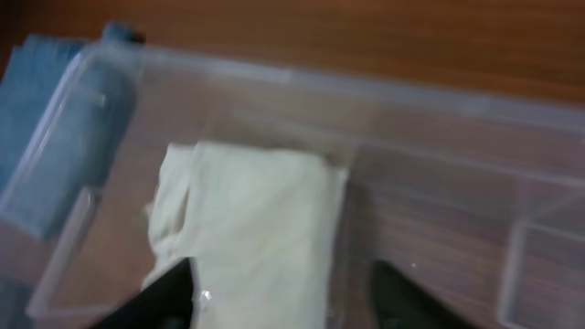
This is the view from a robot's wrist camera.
Straight-line range from the fingertips to the cream cloth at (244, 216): 98 mm.
